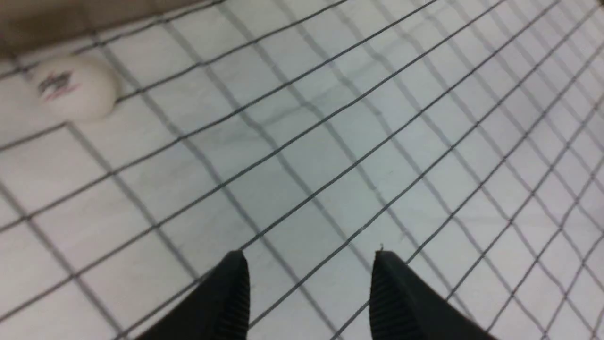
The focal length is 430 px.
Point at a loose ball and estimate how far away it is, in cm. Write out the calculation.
Position in the image: (75, 87)
Opposite edges: (70, 57), (82, 120)
Size in pixels = √((82 - 70)² + (120 - 57)²) = 64 px
True size ≈ 3.5 cm
Distance = focal length · true size / size in pixels = 430 · 3.5 / 64 = 23.5 cm
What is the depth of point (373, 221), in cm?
31.2
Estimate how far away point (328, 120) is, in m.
0.327
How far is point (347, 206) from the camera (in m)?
0.306
